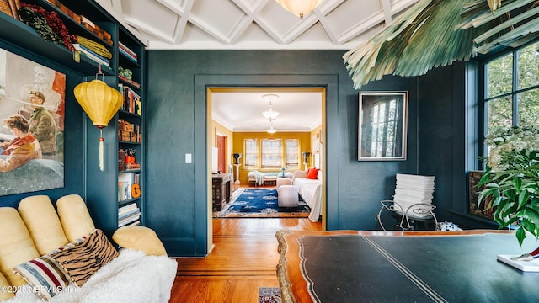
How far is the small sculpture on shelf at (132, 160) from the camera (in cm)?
238.7
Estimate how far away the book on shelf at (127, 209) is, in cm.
225.6
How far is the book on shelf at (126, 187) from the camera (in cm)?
226.6
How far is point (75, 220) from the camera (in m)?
1.585
